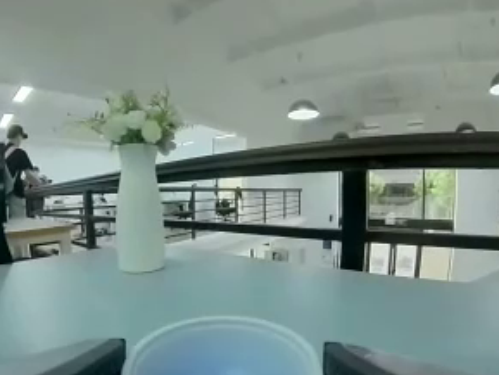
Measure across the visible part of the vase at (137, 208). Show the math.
Actual span: about 8.3 cm
Opposite edges: (118, 208), (161, 208)
Span in pixels = 161 - 118 = 43 px
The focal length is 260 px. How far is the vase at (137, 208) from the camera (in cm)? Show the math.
Distance from the camera = focal length * actual span / span in pixels = 260 * 8.3 / 43 = 50.2 cm
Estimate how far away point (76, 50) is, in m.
2.570
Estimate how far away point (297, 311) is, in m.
0.309
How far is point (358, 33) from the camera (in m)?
3.430
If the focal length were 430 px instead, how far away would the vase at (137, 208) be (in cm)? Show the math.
Distance from the camera = focal length * actual span / span in pixels = 430 * 8.3 / 43 = 83.0 cm
